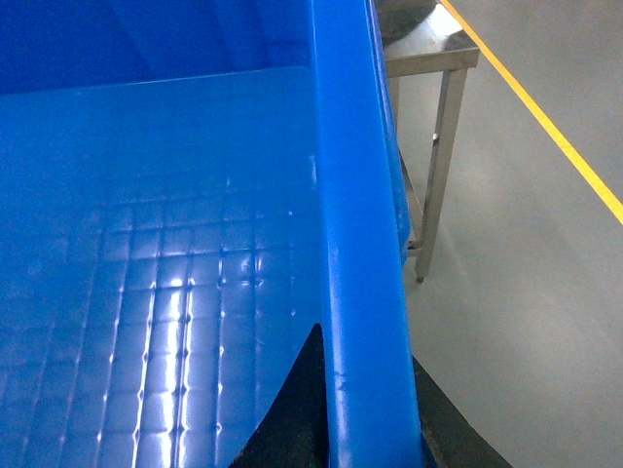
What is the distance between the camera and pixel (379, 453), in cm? 6.2
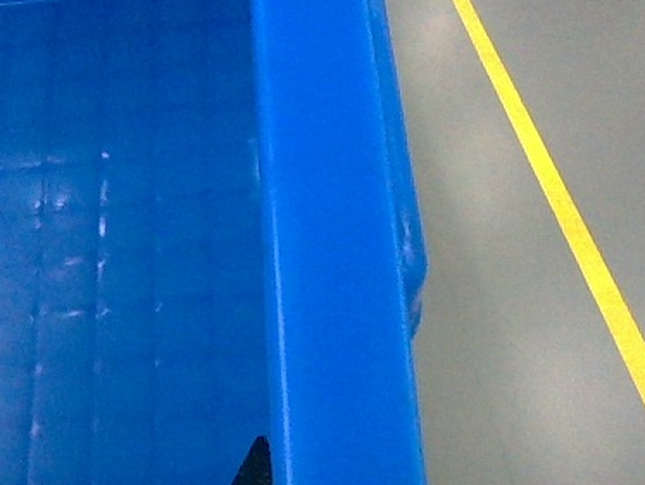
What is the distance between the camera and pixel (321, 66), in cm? 8.9
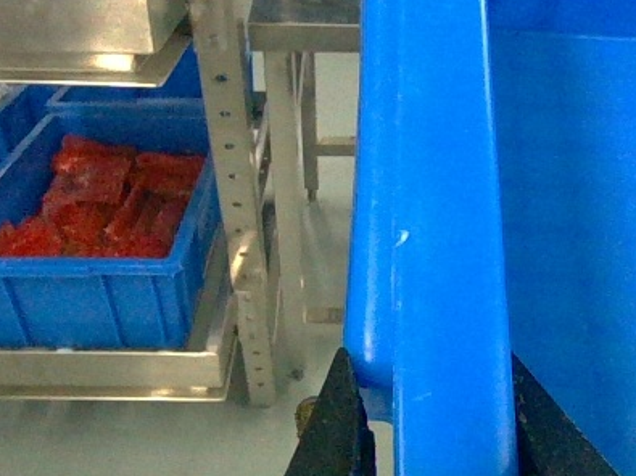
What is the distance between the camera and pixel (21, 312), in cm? 91.8
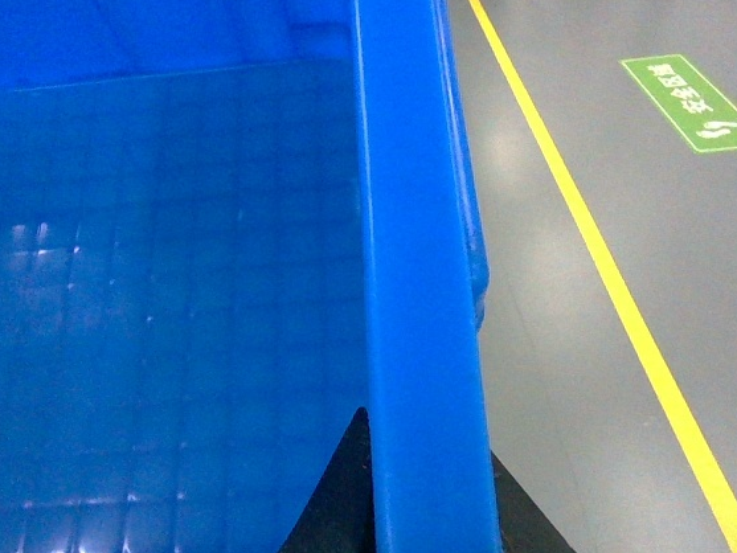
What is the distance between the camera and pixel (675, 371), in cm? 130.7
